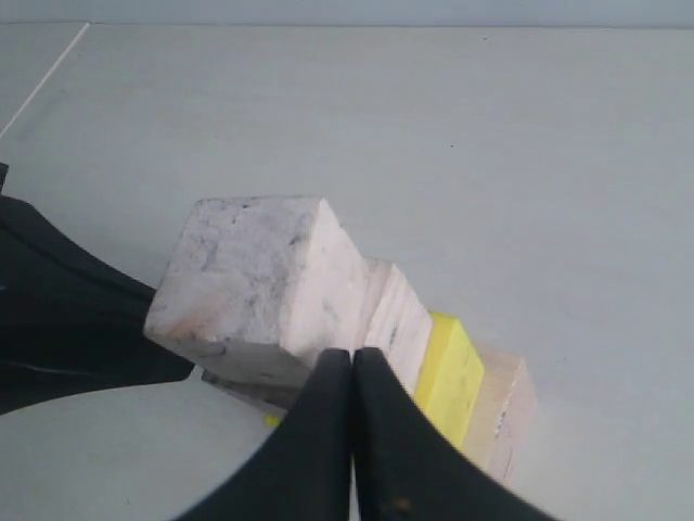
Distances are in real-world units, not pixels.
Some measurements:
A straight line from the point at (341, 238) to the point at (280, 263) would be 0.021 metres long.
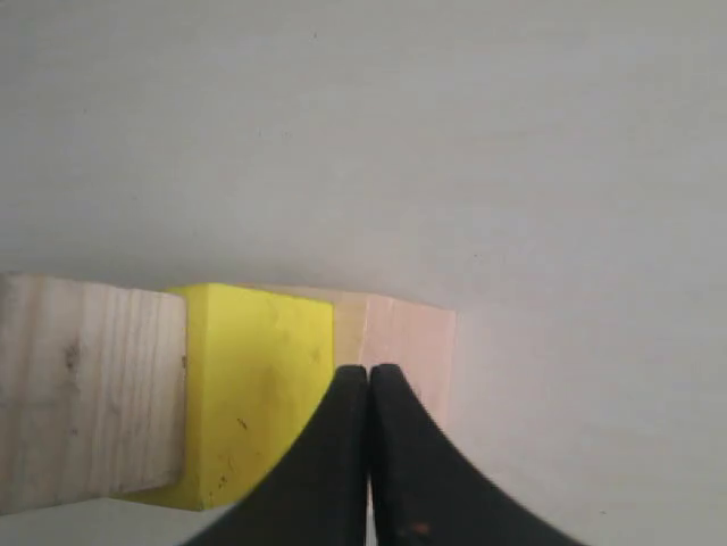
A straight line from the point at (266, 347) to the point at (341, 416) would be 0.083 metres long.
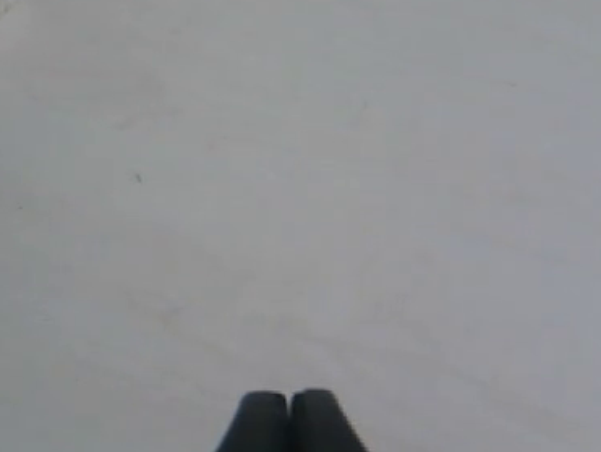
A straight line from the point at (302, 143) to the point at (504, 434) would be 0.136 metres long.
